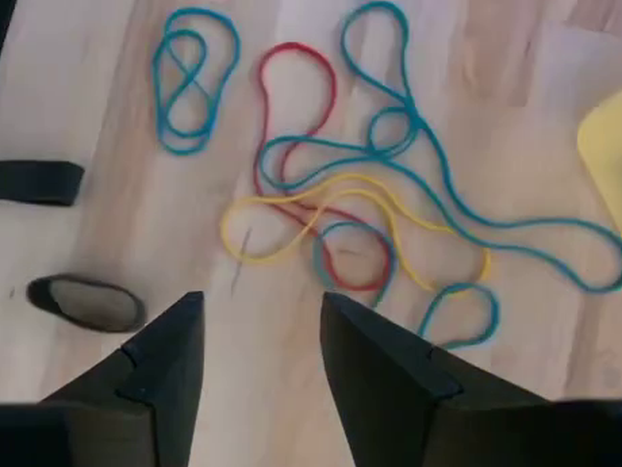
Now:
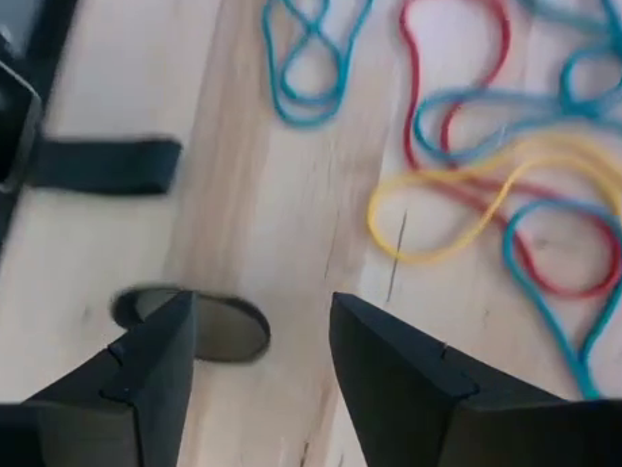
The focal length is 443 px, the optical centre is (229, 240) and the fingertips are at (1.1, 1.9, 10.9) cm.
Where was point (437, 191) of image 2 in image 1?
[273, 210]
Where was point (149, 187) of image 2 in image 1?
[58, 201]
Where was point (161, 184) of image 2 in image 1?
[67, 200]
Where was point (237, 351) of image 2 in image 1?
[120, 324]
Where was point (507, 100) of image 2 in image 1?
[329, 145]
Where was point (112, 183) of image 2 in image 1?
[29, 197]
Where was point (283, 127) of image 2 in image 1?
[165, 154]
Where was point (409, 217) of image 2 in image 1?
[252, 230]
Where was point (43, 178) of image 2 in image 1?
out of view
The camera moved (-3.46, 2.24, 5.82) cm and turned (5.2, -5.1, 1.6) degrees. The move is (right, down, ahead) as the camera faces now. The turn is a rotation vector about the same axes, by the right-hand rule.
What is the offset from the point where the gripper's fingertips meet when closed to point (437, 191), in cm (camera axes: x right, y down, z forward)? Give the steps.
Same point in image 1: (273, 210)
Lens distortion: small
With the camera's turn undone = (273, 210) rotated by (-5.2, 5.1, -1.6) degrees = (313, 248)
Disparity in x = 313 - 437 = -124 px
Pixels from centre = 313 - 229 = 84 px
Depth = (focal length * move right - pixels from centre * move ahead) / disparity = (443 * (-3.46) - 84 * 5.82) / (-124) = (-1532.78 - 488.88) / (-124) = -2021.66 / (-124) = 16.3 cm
Right of the camera = (x - centre x) * depth / focal length = (437 - 229) * 16.3 / 443 = 7.7 cm
Down from the camera = (y - centre y) * depth / focal length = (191 - 240) * 16.3 / 443 = -1.8 cm
Offset = (right, down, depth) - fingertips = (7.7, -1.8, 16.3) - (1.1, 1.9, 10.9) = (6.6, -3.7, 5.4) cm
Between the fingers? no
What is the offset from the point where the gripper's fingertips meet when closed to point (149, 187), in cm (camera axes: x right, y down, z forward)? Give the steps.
Same point in image 1: (58, 201)
Lens distortion: small
With the camera's turn undone = (58, 201) rotated by (-5.2, 5.1, -1.6) degrees = (102, 246)
Disparity in y = 246 - 187 = 59 px
Pixels from centre = 246 - 240 = 6 px
Depth = (focal length * move down - pixels from centre * move ahead) / disparity = (443 * 2.24 - 6 * 5.82) / 59 = (992.32 - 34.92) / 59 = 957.4 / 59 = 16.2 cm
Right of the camera = (x - centre x) * depth / focal length = (149 - 229) * 16.2 / 443 = -2.9 cm
Down from the camera = (y - centre y) * depth / focal length = (187 - 240) * 16.2 / 443 = -1.9 cm
Offset = (right, down, depth) - fingertips = (-2.9, -1.9, 16.2) - (1.1, 1.9, 10.9) = (-4.0, -3.8, 5.3) cm
Between the fingers? no
